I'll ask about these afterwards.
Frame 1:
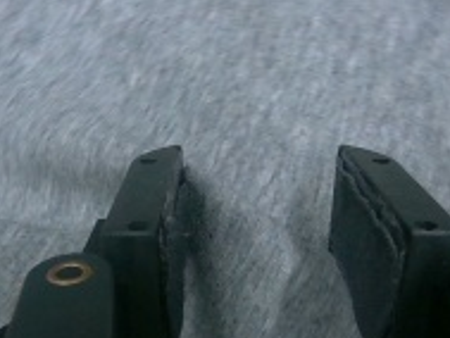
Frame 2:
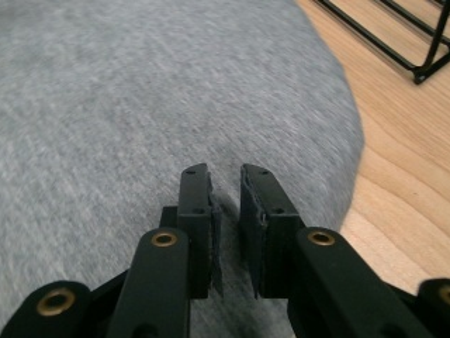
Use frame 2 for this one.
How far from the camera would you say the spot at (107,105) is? Roughly 118 millimetres from the viewpoint.
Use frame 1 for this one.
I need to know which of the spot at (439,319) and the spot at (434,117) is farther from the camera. The spot at (434,117) sits farther back.
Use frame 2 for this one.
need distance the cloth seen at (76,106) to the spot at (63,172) Best guess: 32 millimetres.
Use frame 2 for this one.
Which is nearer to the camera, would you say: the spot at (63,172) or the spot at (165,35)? The spot at (63,172) is closest.
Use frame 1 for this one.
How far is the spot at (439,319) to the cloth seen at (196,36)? Somewhere around 84 millimetres.
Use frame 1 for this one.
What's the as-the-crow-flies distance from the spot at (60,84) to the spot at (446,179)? Close to 86 millimetres.
